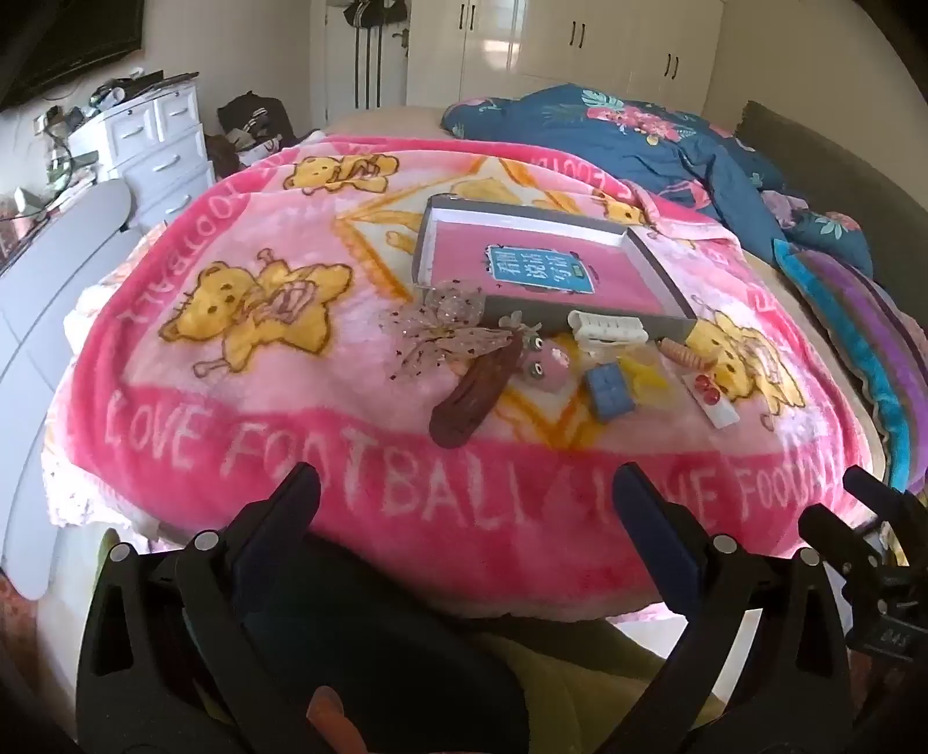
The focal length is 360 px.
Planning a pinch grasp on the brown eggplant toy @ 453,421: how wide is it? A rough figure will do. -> about 33 mm
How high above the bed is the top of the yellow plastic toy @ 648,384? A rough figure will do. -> about 25 mm
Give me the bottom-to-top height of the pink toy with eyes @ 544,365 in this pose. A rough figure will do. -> about 30 mm
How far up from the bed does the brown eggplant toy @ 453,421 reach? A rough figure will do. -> about 17 mm
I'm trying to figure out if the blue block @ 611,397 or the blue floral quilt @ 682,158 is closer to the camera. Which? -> the blue block
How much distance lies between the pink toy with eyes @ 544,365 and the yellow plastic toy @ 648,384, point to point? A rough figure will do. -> about 94 mm
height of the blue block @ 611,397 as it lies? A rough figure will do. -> about 23 mm
